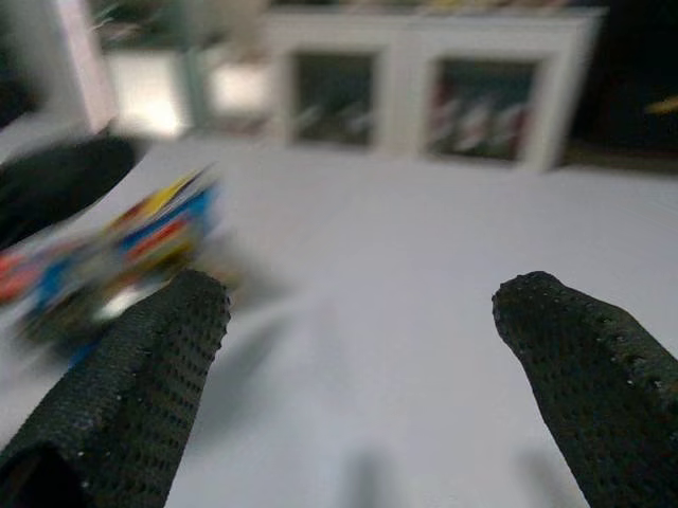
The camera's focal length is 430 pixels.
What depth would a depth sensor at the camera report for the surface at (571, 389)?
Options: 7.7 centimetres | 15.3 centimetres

7.7 centimetres

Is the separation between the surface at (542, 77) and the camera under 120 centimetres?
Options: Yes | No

Yes

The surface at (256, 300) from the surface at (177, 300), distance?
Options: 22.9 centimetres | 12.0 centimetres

22.9 centimetres

